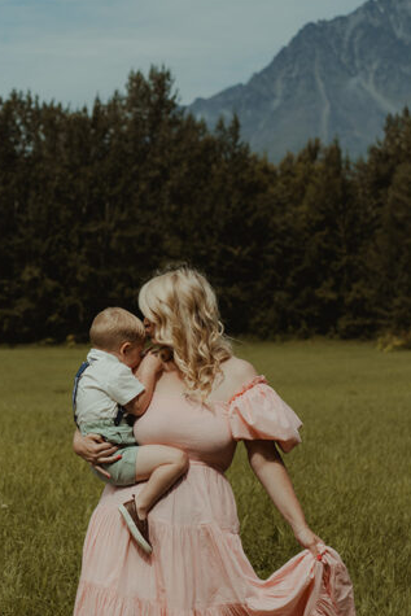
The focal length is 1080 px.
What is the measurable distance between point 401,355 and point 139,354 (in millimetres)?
41380

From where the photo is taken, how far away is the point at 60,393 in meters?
26.5

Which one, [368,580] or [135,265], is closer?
[368,580]

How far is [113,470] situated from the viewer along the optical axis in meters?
4.27

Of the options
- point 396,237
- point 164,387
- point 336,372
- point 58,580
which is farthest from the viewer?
point 396,237

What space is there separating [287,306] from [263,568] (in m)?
48.1

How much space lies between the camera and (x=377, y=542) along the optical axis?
8320 millimetres

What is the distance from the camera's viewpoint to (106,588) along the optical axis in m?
4.26

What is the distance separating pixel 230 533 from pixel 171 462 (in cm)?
38

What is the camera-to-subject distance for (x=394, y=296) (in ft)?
173

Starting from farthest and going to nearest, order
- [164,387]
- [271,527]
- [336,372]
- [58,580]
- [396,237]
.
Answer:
1. [396,237]
2. [336,372]
3. [271,527]
4. [58,580]
5. [164,387]

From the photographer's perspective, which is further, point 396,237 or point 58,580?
point 396,237

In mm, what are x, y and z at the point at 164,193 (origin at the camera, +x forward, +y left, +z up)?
(59545, 2307, 6303)

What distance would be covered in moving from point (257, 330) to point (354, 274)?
5788 mm

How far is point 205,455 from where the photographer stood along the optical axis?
4.28 metres

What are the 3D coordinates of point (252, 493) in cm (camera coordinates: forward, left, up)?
(984, -42, -168)

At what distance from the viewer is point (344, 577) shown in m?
4.35

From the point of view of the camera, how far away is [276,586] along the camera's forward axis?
4266 millimetres

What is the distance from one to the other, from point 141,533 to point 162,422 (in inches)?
17.5

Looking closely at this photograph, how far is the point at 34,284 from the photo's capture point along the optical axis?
54674mm

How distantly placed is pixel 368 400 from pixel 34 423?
8.87 meters

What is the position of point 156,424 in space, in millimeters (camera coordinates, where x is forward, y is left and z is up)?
(4272, 196, -463)

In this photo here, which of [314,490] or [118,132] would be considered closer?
[314,490]
